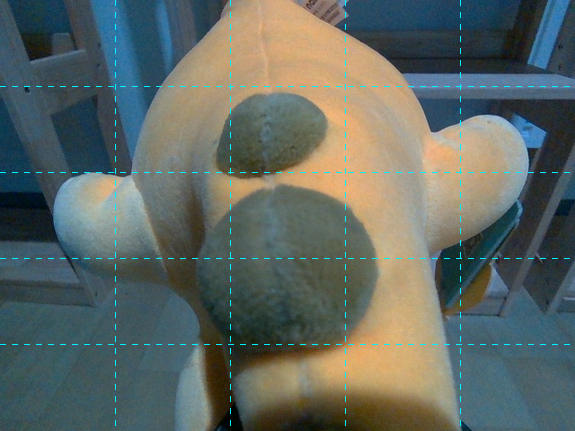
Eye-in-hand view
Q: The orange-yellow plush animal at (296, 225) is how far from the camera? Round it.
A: Around 5 centimeters
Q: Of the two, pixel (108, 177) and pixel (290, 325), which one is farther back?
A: Pixel (108, 177)
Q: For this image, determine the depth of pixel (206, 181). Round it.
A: Around 7 centimeters
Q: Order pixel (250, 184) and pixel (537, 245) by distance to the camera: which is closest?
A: Pixel (250, 184)
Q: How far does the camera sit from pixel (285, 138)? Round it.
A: Around 6 centimeters
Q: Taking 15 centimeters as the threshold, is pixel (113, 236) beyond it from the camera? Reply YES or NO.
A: NO
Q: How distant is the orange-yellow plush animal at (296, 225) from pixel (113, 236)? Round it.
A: Around 9 centimeters
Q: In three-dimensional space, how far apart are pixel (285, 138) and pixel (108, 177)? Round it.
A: Around 10 centimeters
